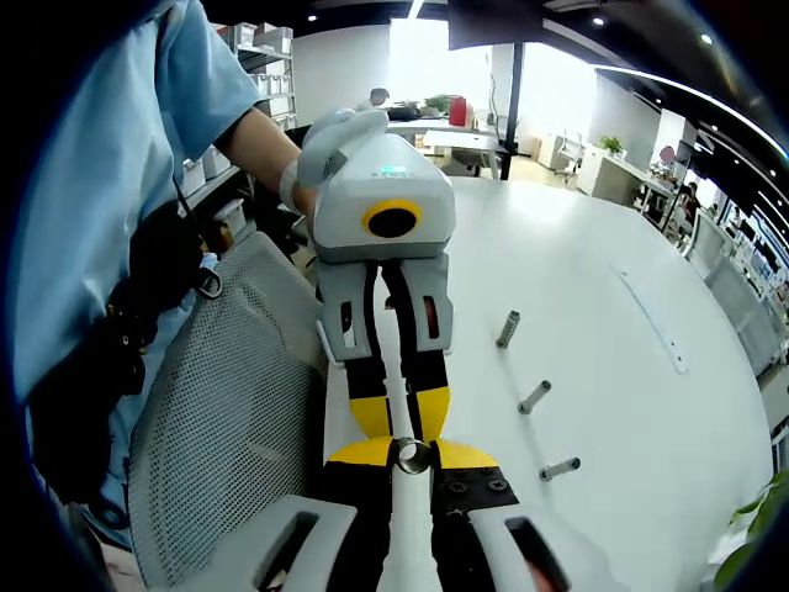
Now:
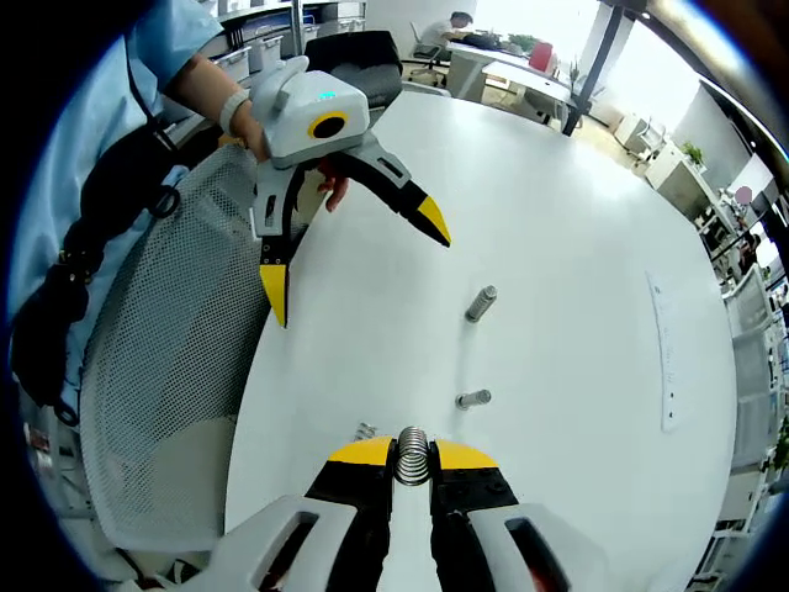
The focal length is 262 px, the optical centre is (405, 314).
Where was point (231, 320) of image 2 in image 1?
[287, 406]
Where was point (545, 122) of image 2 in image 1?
[477, 174]
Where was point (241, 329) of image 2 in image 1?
[298, 414]
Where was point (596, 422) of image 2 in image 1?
[625, 386]
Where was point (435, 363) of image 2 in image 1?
[490, 388]
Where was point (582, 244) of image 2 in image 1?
[555, 264]
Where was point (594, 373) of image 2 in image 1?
[606, 352]
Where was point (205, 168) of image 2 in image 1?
[238, 257]
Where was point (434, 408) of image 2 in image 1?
[505, 423]
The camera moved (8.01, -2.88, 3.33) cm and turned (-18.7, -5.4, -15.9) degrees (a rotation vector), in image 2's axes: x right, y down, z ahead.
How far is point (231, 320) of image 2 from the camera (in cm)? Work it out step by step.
Same point in image 1: (287, 406)
Lens distortion: too large to triangulate
Depth by eye: about 24.6 cm
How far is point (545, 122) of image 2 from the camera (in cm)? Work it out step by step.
Same point in image 1: (477, 174)
Lens distortion: too large to triangulate
Depth by eye: about 198.8 cm
